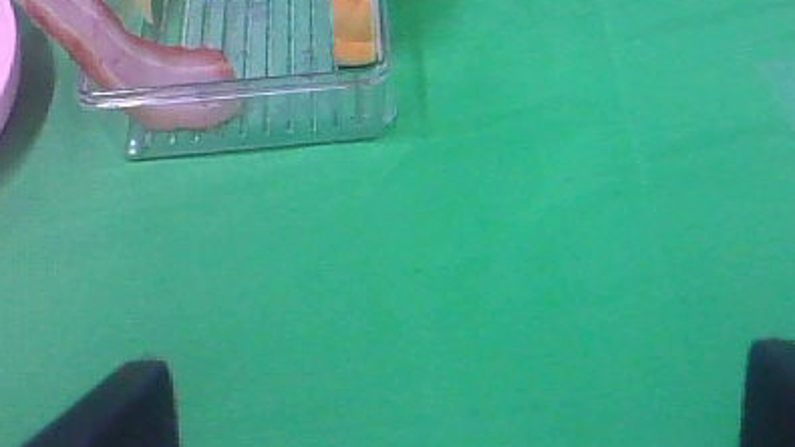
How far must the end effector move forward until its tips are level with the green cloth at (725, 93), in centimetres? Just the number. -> 34.8
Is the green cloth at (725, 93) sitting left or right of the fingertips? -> right
